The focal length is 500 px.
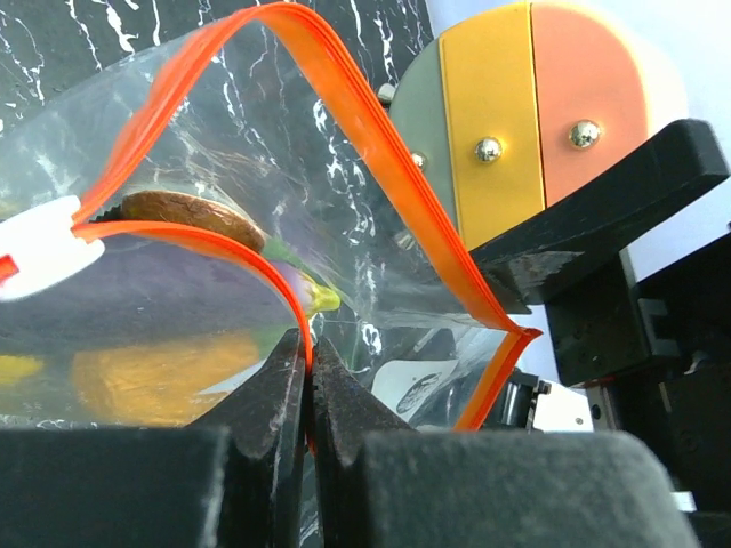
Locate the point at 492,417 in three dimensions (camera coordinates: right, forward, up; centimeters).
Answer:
(11.9, 48.1, -13.6)

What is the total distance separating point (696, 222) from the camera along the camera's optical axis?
1.909ft

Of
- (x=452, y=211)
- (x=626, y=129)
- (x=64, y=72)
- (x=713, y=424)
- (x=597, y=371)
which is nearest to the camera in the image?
(x=713, y=424)

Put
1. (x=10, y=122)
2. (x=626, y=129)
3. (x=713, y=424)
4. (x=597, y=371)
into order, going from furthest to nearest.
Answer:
(x=626, y=129) > (x=10, y=122) > (x=597, y=371) > (x=713, y=424)

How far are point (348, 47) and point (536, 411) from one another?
15.65 inches

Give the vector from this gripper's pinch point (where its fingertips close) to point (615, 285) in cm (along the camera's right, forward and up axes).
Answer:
(11.0, 4.6, 1.6)

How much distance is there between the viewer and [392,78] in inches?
21.93

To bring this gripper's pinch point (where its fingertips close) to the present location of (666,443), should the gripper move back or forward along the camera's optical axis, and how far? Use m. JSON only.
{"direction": "forward", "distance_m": 0.035}

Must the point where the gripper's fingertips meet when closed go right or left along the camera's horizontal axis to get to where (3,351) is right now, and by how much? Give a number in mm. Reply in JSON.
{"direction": "left", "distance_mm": 186}

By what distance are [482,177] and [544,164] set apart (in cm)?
5.2

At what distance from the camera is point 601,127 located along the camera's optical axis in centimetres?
39.3

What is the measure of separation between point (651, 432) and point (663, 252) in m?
0.495

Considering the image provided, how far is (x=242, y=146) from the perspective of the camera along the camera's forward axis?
39.5cm

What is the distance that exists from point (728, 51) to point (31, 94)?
0.608 metres

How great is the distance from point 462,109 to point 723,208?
1.077ft

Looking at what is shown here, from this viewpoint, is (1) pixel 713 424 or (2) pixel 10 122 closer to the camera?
(1) pixel 713 424

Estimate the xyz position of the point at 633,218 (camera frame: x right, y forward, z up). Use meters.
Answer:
(0.084, 0.165, 0.018)

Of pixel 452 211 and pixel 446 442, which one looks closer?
pixel 446 442

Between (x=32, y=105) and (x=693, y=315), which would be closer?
(x=693, y=315)

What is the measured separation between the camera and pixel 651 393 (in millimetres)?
191

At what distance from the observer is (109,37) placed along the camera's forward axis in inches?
12.27

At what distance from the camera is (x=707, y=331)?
0.572ft

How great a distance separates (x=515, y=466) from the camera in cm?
3.4

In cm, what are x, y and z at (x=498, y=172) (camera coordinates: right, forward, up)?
(11.3, 43.9, 8.7)

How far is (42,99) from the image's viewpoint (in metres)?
0.281

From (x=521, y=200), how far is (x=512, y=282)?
252 millimetres

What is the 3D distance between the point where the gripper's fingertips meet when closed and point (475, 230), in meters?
0.344
